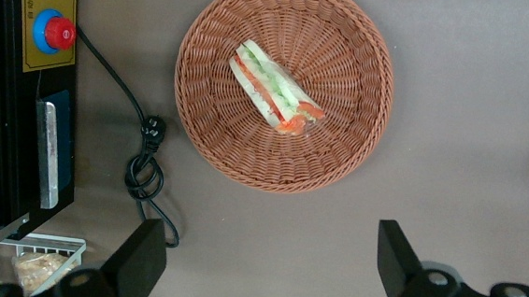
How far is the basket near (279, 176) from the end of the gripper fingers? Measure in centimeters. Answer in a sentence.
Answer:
The separation between the fingertips and the basket near (279, 176) measures 36.9 cm.
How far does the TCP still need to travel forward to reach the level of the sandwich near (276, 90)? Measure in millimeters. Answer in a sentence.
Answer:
The axial distance from the jaws to the sandwich near (276, 90) is 323 mm.
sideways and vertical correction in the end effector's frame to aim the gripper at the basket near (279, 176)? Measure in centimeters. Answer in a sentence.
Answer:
The alignment correction needed for the basket near (279, 176) in the gripper's frame is 1.8 cm left and 10.7 cm down.
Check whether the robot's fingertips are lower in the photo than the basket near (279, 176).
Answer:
Yes.
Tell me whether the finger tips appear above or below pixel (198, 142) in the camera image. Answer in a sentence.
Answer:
The finger tips appear below pixel (198, 142) in the camera image.
